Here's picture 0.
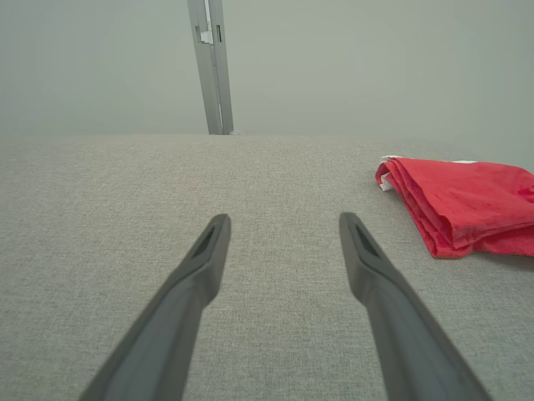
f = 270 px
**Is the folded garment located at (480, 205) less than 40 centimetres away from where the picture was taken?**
Yes.

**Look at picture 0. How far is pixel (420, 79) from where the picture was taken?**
Roughly 60.9 centimetres.

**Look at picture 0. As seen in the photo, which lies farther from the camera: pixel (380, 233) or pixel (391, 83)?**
Pixel (391, 83).

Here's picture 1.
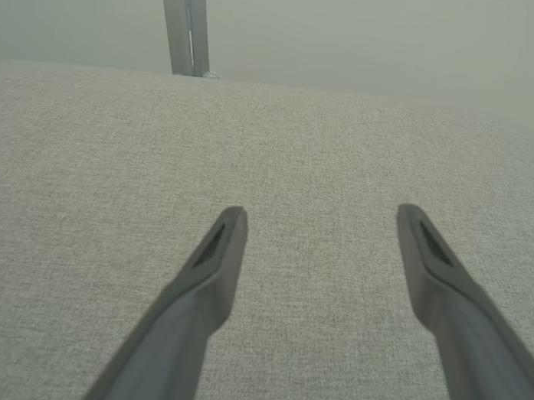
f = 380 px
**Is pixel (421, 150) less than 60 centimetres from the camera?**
Yes.

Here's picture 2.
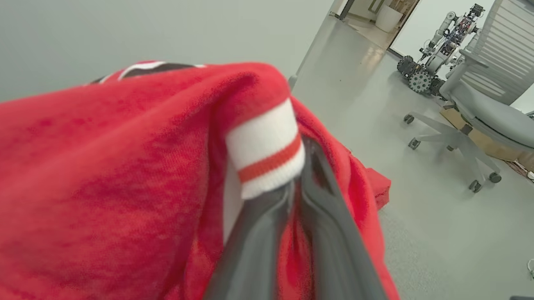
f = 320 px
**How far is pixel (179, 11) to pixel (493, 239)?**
Roughly 151.7 centimetres.

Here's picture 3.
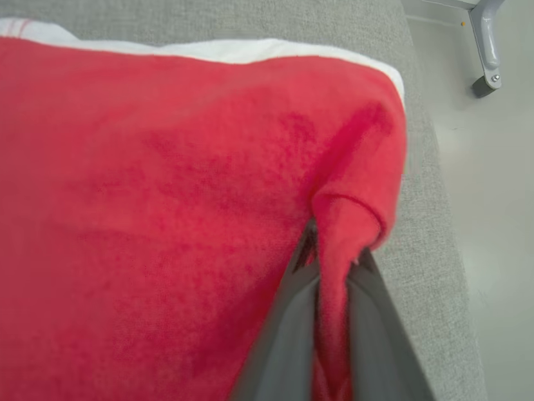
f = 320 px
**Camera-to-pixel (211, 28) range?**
Roughly 16.7 centimetres.

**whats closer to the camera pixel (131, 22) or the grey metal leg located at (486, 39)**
Pixel (131, 22).

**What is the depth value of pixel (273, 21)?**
Roughly 17.6 centimetres.

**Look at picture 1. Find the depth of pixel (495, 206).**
Roughly 26.9 centimetres.

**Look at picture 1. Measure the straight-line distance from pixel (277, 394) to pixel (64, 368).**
Roughly 9.4 centimetres.

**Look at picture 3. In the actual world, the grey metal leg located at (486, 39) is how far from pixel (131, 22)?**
Roughly 77.0 centimetres.

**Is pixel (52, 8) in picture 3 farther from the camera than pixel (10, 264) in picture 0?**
No.

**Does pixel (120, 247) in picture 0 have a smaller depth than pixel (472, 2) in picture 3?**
Yes.

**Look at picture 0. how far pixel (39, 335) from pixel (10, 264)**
Roughly 8.8 centimetres.

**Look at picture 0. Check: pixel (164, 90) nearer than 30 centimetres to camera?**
No.

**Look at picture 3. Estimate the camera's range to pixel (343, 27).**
Roughly 18.5 centimetres.

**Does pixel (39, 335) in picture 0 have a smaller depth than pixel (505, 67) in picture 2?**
Yes.

